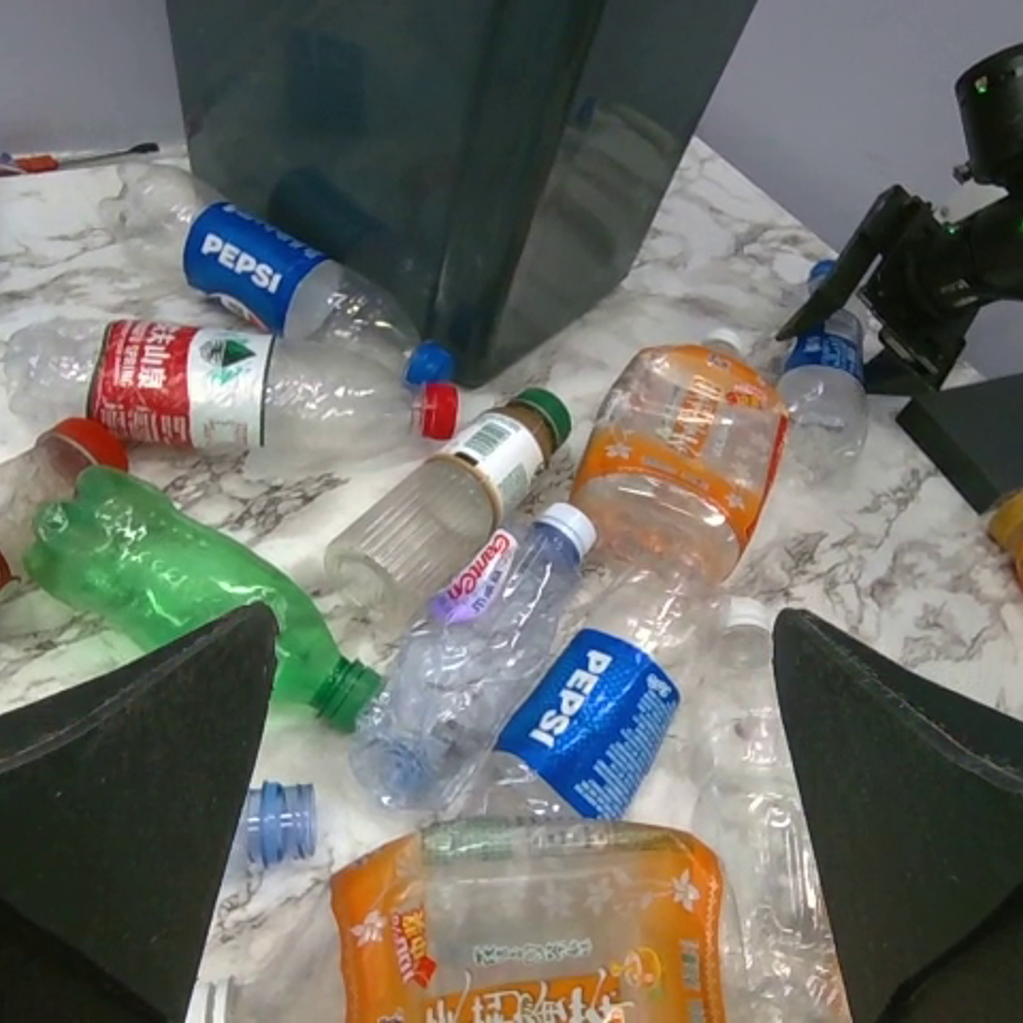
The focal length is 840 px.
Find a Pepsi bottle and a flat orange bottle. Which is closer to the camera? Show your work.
Pepsi bottle: at (587, 727), depth ≈ 36.5 cm
Flat orange bottle: at (536, 928), depth ≈ 29.3 cm
Depths: 29.3 < 36.5
Closer: flat orange bottle
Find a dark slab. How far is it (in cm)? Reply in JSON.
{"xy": [1002, 437], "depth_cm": 63.3}
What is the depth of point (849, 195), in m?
0.799
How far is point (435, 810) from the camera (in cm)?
36.0
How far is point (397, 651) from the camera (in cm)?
39.7
